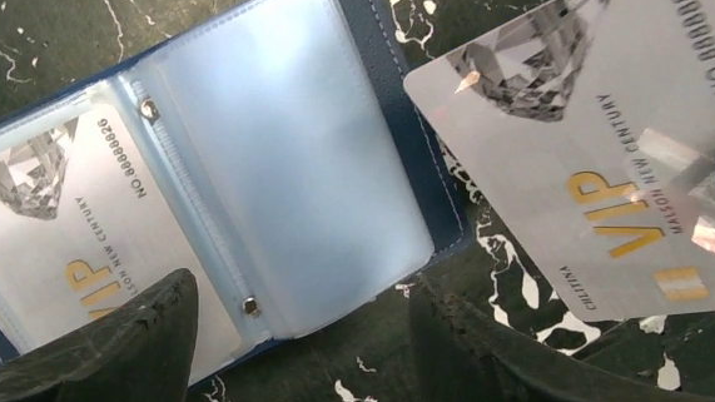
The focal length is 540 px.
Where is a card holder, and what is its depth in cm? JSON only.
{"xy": [277, 152], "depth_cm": 15.9}
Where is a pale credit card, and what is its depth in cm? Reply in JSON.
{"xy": [590, 108], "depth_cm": 9.8}
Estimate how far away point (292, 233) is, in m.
0.17
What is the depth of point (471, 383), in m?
0.09
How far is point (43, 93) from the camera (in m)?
0.16
